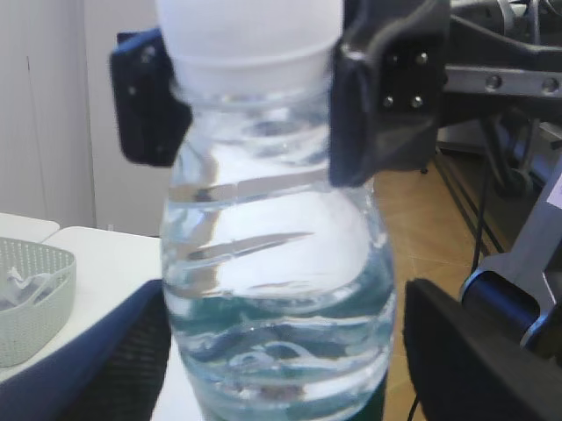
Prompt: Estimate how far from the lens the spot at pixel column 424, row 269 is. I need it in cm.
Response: 235.9 cm

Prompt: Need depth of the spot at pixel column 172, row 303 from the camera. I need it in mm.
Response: 103 mm

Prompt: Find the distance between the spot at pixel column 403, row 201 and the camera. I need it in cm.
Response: 322.4 cm

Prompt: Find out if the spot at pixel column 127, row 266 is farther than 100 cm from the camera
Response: no

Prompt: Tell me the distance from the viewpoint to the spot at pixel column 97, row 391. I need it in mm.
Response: 76 mm

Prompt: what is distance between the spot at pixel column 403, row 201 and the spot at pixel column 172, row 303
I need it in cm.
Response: 325.8 cm

